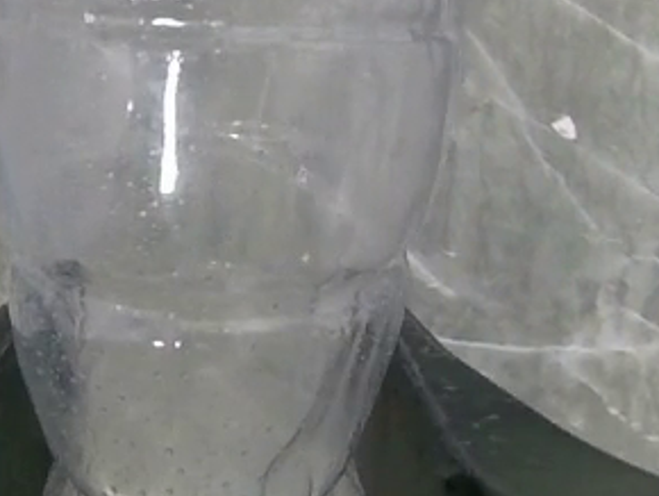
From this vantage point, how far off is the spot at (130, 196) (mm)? 81
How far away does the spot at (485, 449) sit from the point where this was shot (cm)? 8.2
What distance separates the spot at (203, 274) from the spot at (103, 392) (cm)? 1.7
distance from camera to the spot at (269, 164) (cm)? 8.2
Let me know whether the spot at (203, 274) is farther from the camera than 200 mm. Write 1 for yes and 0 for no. 0
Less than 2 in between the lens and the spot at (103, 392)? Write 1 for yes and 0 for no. 0
